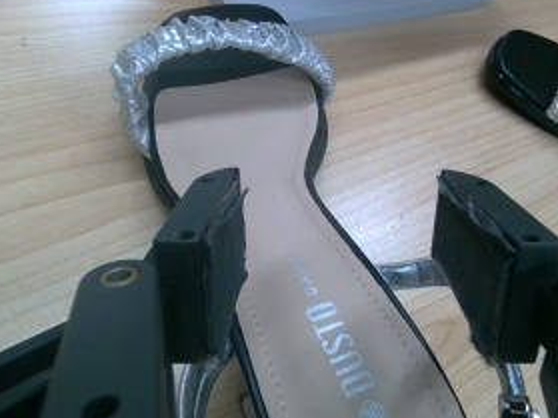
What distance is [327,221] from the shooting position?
156 millimetres

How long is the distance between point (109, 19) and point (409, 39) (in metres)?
0.188

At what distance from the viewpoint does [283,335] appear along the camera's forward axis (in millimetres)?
121

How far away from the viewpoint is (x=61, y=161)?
7.46 inches

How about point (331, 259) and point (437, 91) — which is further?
point (437, 91)

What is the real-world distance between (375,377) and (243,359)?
36 mm

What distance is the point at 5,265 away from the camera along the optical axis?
163mm

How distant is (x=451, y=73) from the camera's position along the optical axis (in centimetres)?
28.1

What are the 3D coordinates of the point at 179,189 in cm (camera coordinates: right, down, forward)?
(-3.8, -0.8, 17.0)

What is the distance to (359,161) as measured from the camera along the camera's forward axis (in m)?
0.223

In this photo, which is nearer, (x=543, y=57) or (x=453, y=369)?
(x=453, y=369)

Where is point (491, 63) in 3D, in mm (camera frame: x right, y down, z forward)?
(143, -98, 281)

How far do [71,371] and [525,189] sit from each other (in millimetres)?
248

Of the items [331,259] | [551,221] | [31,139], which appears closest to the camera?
[331,259]

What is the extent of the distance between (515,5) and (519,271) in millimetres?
369

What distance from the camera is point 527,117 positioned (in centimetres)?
27.2

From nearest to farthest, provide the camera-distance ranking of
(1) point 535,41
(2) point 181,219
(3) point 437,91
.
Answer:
1. (2) point 181,219
2. (3) point 437,91
3. (1) point 535,41

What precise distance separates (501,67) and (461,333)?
18.5 cm

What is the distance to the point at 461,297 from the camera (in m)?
0.094

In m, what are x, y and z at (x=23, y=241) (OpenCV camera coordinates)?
(-0.095, 0.012, 0.169)

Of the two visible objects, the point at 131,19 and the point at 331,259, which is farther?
the point at 131,19

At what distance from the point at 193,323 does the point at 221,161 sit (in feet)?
0.352

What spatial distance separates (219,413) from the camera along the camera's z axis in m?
0.150
